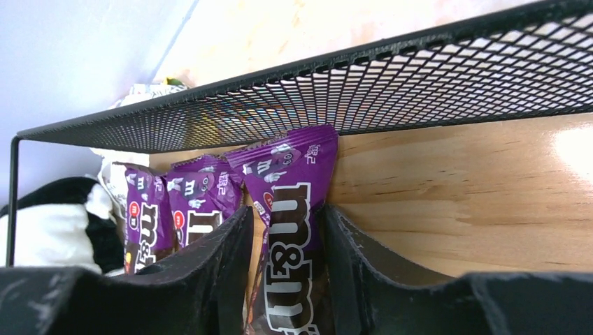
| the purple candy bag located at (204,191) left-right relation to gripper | left |
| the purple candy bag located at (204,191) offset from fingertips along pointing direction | 2.3 cm |
